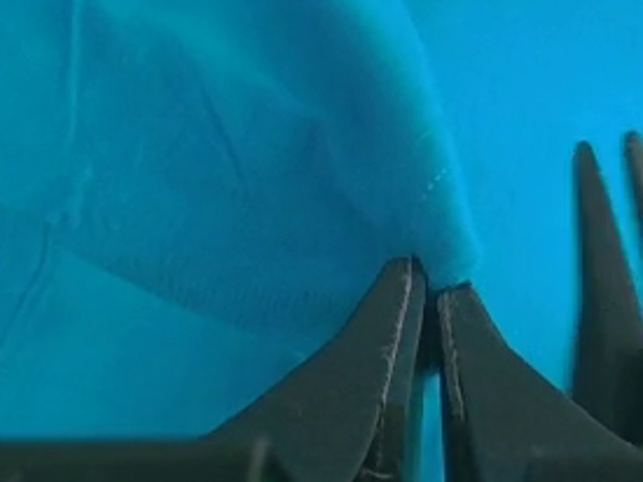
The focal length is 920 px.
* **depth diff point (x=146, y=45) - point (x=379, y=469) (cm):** 12.7
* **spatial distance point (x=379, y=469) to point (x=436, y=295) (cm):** 5.5
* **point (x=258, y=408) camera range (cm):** 8.9
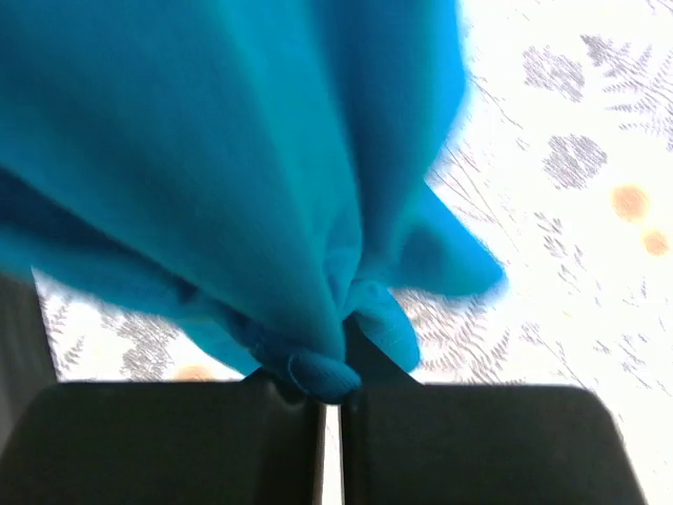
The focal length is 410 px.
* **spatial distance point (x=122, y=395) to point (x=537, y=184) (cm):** 39.4
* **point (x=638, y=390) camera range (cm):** 32.8
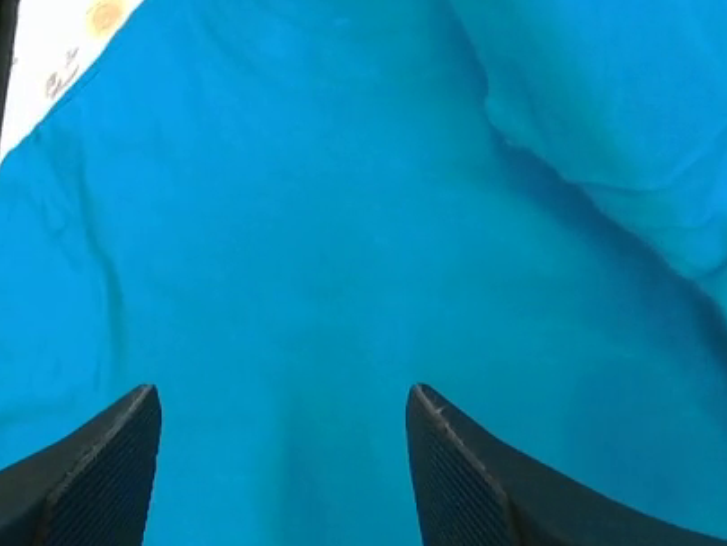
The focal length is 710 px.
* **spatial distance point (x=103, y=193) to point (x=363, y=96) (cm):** 12.4
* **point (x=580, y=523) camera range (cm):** 8.0
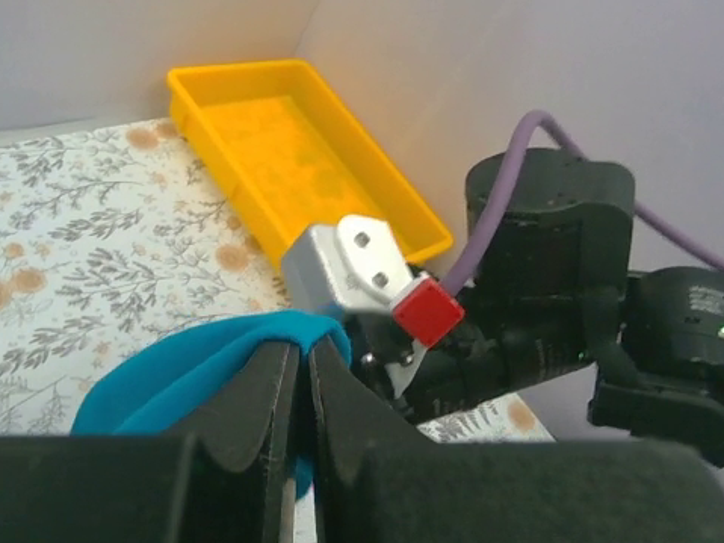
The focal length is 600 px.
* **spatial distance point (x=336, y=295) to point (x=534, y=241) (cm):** 9.4
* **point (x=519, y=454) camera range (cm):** 3.4
